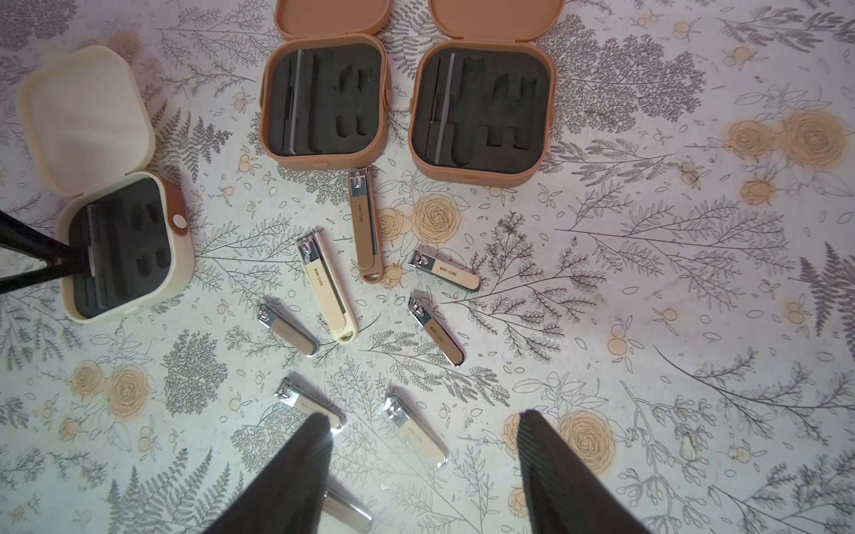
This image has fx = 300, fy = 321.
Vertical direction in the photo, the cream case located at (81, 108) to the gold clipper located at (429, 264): down.
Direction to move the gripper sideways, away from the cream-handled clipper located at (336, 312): right.
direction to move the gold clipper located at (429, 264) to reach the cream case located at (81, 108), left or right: left
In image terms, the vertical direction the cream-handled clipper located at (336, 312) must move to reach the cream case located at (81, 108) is up.
